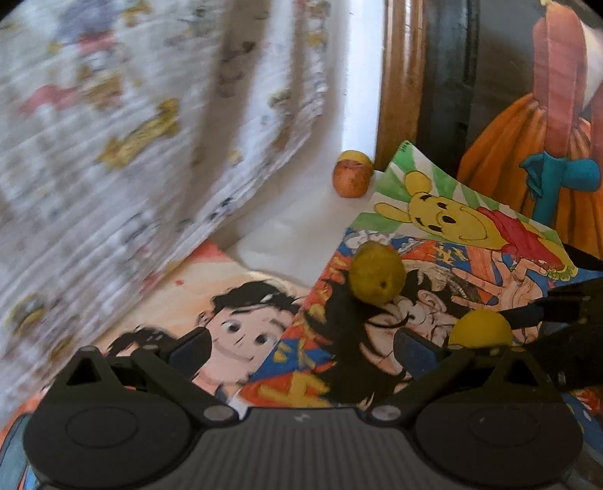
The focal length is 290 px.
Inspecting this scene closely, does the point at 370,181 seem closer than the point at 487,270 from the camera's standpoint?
No

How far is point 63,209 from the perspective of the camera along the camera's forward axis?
0.130 meters

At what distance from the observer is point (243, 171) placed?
0.938ft

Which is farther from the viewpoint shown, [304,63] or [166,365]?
[304,63]

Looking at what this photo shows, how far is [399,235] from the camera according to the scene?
34.4cm

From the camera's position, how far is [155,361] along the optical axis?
0.273 ft

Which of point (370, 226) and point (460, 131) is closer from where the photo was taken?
point (370, 226)

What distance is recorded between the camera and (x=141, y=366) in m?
0.077

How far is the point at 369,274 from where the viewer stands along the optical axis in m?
0.244

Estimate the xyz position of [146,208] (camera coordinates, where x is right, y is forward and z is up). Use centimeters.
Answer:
(-11.5, 18.9, 2.8)

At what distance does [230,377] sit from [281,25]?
349 millimetres

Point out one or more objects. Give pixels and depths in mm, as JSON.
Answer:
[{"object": "wooden post", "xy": [397, 78], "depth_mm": 425}, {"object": "cartoon-print cloth", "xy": [146, 128], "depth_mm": 165}, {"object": "greenish fruit", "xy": [377, 272], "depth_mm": 242}, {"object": "orange dress", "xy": [532, 128], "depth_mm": 480}, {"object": "red fruit", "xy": [352, 180], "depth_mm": 438}]

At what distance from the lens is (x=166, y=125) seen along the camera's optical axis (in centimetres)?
17.8

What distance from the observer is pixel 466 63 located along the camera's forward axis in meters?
0.498

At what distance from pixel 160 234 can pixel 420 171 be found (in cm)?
44.8

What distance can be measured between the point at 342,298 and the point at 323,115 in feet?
1.058

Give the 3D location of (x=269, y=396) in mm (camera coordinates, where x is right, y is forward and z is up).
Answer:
(-22, 179, -106)

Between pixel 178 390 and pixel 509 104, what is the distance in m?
0.775
